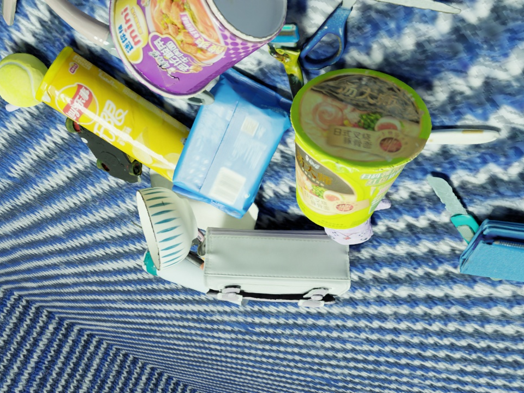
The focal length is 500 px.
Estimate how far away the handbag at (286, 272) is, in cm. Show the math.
Edge pixels: (204, 265), (349, 269)
Actual size: about 21.2 cm
Size in the image = sqrt((349 - 204)^2 + (269 - 265)^2) = 145 px
Distance from the camera = focal length * actual size / size in the image = 500 * 21.2 / 145 = 73.1 cm
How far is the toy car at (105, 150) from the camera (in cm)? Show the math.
Edge pixels: (65, 125), (141, 173)
Actual size: about 12.4 cm
Size in the image = sqrt((141 - 65)^2 + (173 - 125)^2) = 90 px
Distance from the camera = focal length * actual size / size in the image = 500 * 12.4 / 90 = 68.9 cm
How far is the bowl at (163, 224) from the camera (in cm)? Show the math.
Edge pixels: (151, 187), (173, 265)
Actual size: about 11.3 cm
Size in the image = sqrt((173 - 151)^2 + (265 - 187)^2) = 81 px
Distance from the camera = focal length * actual size / size in the image = 500 * 11.3 / 81 = 69.8 cm
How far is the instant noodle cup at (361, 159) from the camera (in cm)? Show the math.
Edge pixels: (354, 69), (354, 228)
Actual size: about 14.5 cm
Size in the image = 228 - 69 = 159 px
Distance from the camera = focal length * actual size / size in the image = 500 * 14.5 / 159 = 45.6 cm
